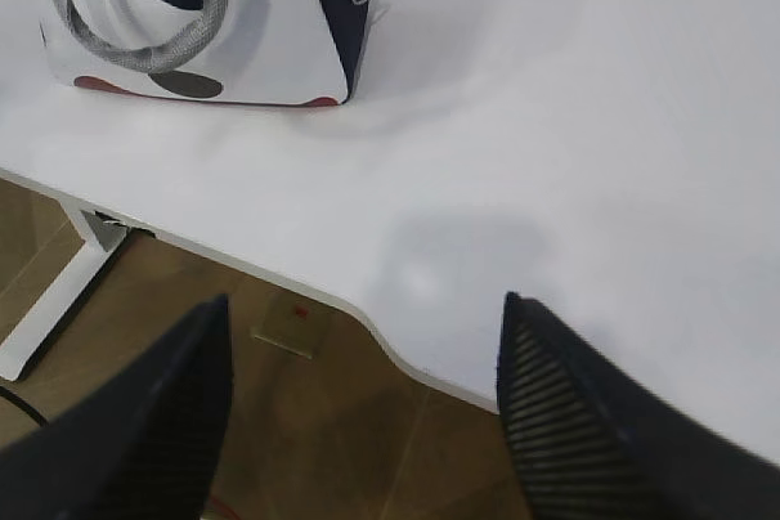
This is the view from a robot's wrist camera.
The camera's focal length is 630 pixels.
From the jaws, how far left or right is the bag near x=214, y=19? Report lengths in mm.
Left 79 mm
Tool frame: the bag near x=214, y=19's up/down offset from the tool axis? Report lengths in mm.
Up 22 mm
By how much should the gripper move forward to bring its tips level with the bag near x=214, y=19? Report lengths in mm.
268 mm
